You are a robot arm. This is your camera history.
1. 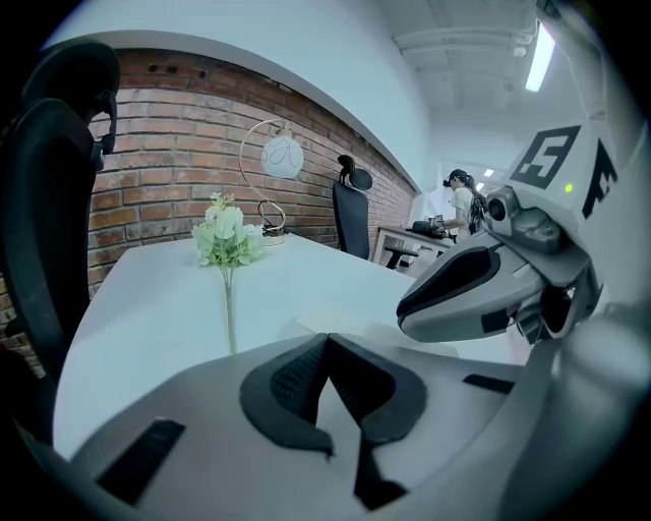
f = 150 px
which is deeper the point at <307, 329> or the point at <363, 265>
the point at <363, 265>
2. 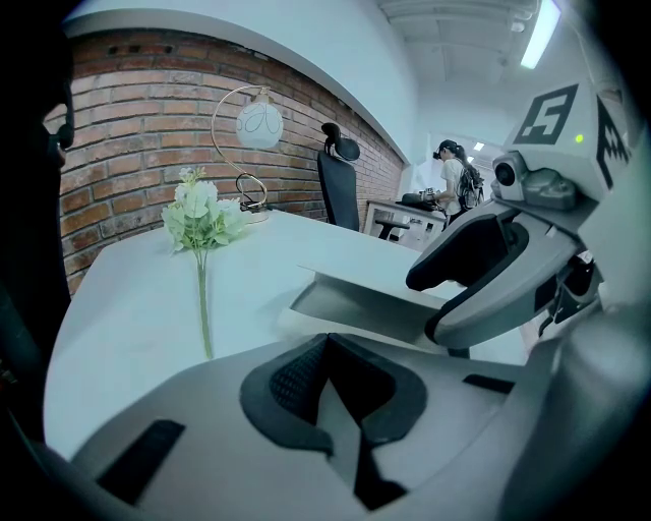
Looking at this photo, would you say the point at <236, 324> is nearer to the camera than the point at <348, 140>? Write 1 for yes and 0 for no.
1
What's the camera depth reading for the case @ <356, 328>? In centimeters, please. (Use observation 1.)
It's 18.3 centimeters away.
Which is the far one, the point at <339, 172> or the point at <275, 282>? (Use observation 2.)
The point at <339, 172>, by depth.
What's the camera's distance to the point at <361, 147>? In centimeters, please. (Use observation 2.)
It's about 114.1 centimeters away.
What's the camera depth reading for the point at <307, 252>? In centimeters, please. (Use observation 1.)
Estimated at 44.8 centimeters.
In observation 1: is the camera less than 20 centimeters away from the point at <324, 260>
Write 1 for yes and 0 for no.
0
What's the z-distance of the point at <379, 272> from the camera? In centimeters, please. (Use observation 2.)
Close to 23.2 centimeters.
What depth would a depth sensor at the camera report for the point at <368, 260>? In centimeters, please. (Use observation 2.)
The point at <368, 260> sits about 26.6 centimeters away.
